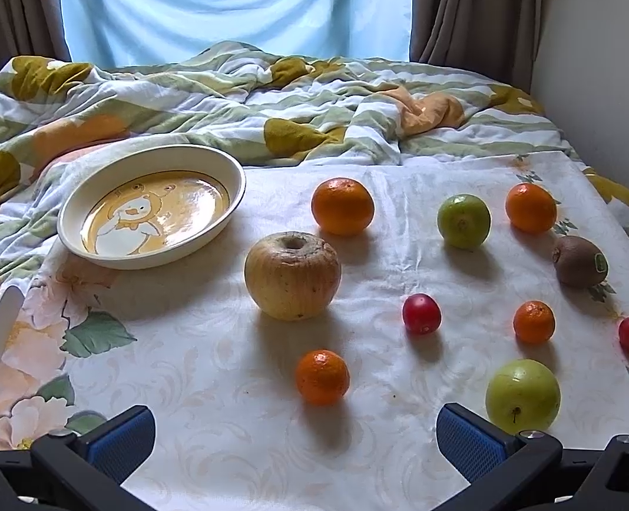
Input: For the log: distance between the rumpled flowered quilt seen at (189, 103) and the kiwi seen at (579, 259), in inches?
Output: 35.8 in
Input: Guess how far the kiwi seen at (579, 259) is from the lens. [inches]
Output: 13.8 in
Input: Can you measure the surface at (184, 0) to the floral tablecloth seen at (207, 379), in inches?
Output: 59.9 in
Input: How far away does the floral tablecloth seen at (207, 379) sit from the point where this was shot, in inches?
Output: 11.7 in
